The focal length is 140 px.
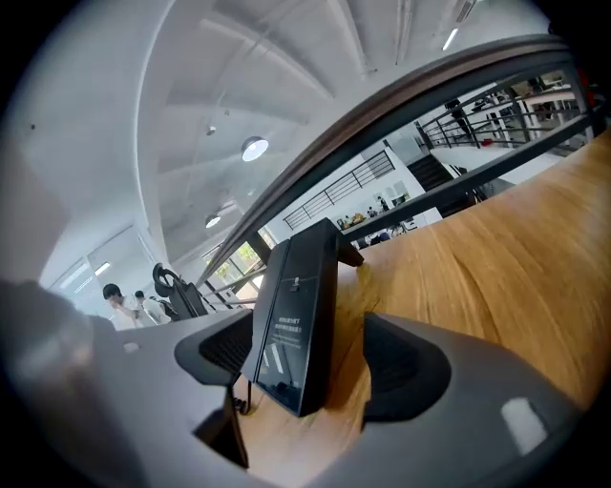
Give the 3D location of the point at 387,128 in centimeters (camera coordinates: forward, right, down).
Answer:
(18.6, 13.5, -19.3)

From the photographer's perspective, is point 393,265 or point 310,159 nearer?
point 393,265

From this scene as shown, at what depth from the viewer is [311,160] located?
0.27 meters

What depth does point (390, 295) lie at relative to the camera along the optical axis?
0.15 m

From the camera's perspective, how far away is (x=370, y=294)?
0.18 meters

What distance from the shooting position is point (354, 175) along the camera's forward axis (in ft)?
17.24

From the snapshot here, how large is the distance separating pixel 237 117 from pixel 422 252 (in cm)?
397.2

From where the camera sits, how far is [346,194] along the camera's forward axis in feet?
19.01

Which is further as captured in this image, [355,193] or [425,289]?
[355,193]

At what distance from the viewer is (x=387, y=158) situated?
4.43 meters

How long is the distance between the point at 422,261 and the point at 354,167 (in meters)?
5.96

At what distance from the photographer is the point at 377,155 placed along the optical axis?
4525 millimetres

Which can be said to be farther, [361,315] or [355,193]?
[355,193]

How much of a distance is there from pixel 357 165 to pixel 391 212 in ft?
18.77

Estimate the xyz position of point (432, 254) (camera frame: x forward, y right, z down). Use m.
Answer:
(0.153, 0.165, 0.016)

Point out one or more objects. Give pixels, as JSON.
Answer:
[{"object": "telephone", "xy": [296, 324]}]

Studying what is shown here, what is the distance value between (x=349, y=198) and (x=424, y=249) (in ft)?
20.00

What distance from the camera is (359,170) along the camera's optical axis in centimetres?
506.6
